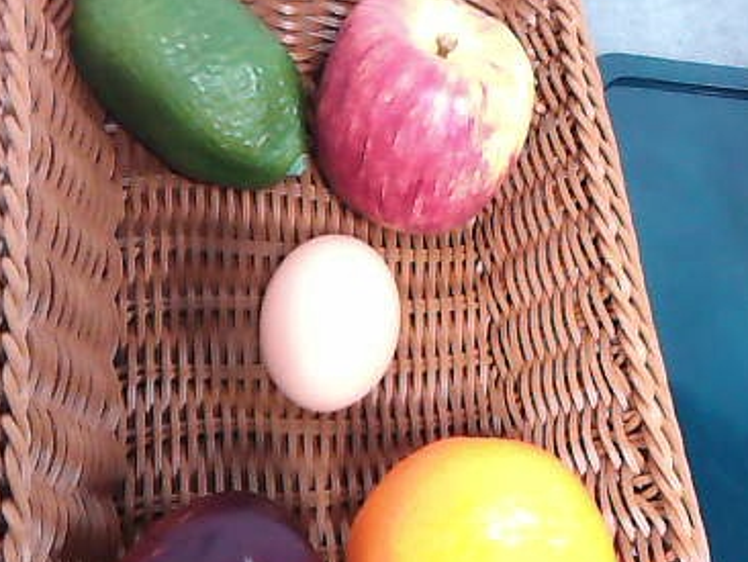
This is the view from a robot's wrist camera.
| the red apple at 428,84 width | 3 in |
